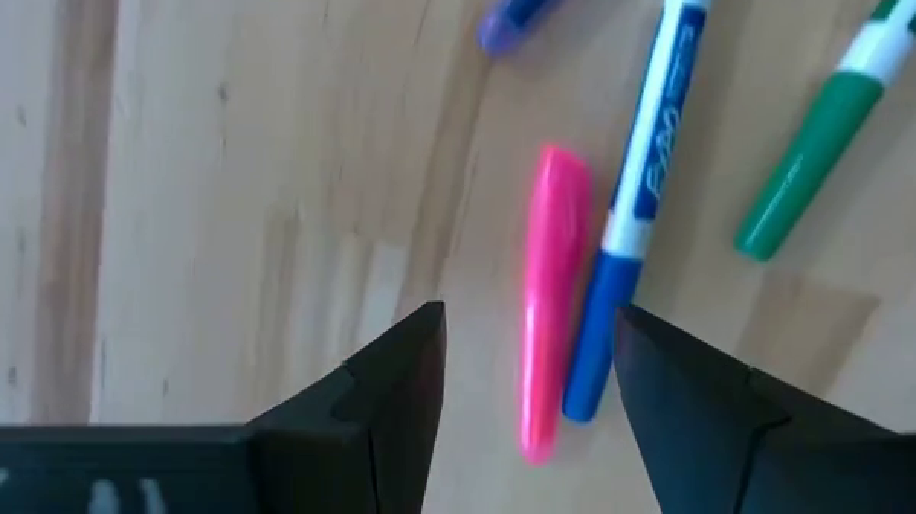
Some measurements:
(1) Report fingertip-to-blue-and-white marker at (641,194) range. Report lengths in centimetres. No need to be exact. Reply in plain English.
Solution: Distance from the claw tips to the blue-and-white marker at (641,194) is estimated at 4 centimeters.
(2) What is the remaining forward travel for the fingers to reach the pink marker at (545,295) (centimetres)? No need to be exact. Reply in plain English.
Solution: The approach depth from the fingertips to the pink marker at (545,295) is about 2 centimeters.
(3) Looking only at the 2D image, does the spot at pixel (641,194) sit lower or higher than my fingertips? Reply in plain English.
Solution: The spot at pixel (641,194) is higher in the 2D image.
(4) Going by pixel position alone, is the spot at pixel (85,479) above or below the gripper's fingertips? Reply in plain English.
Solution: In the image, the spot at pixel (85,479) is below the gripper's fingertips.
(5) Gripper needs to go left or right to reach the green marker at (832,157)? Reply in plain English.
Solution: Relative to the gripper, the green marker at (832,157) is on the right.
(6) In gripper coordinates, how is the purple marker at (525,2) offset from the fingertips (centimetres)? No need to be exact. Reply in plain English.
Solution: Measured from the fingertips in the gripper frame, the purple marker at (525,2) lies 0 centimeters to the left, 7 centimeters up and 3 centimeters forward.
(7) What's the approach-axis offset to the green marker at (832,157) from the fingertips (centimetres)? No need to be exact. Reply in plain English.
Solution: Moving straight along its axis, the tool tip reaches the level of the green marker at (832,157) after 2 centimeters.
